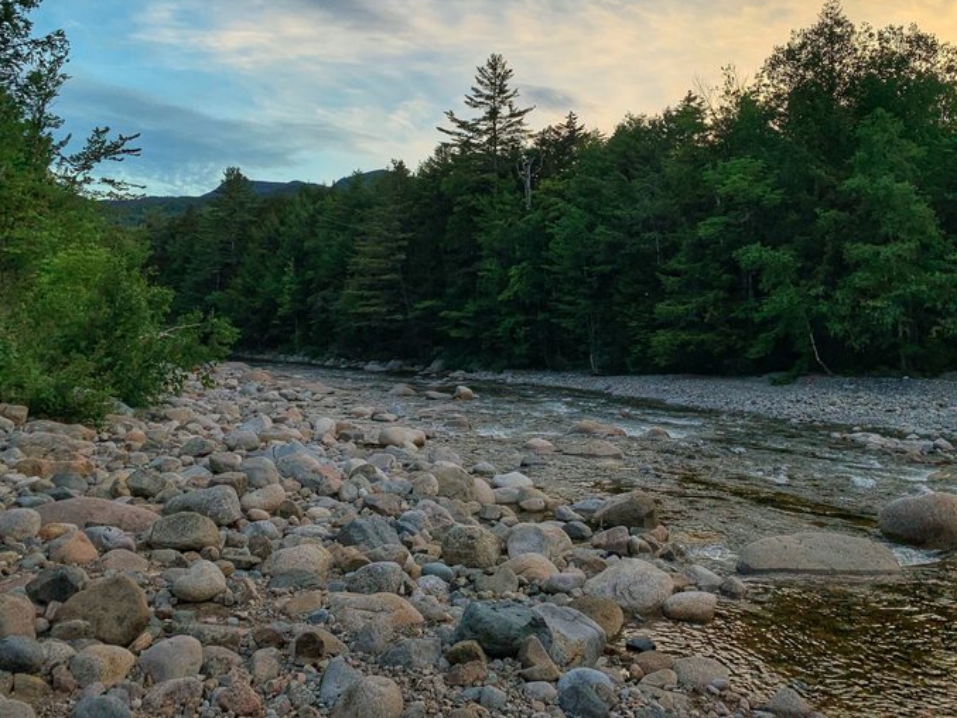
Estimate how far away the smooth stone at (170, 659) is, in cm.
407.8
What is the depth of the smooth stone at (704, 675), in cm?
463.7
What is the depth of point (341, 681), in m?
4.078
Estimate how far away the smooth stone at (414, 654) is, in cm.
442.2
